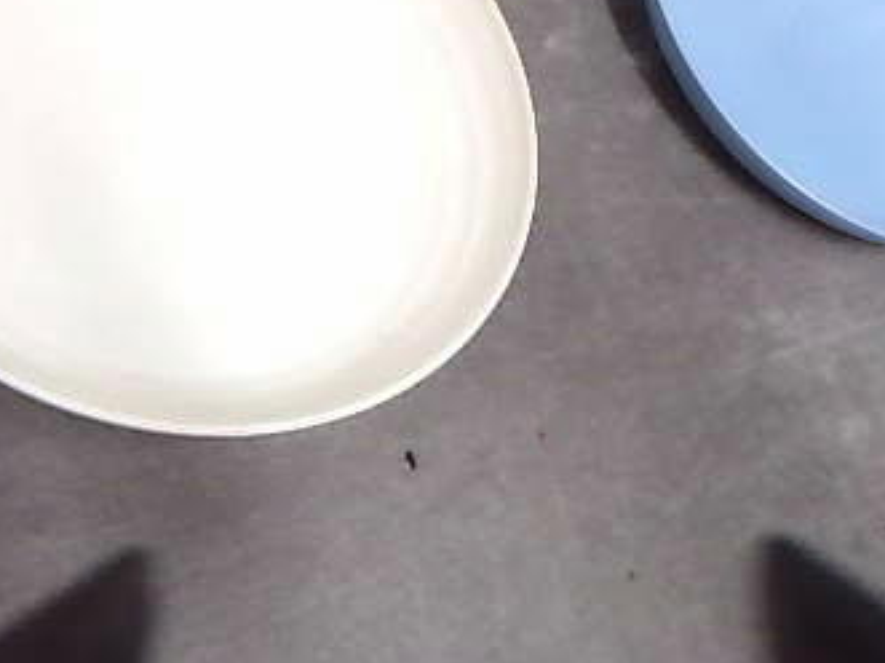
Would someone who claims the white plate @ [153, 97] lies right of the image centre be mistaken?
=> yes
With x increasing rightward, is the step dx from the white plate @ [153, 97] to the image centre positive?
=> yes
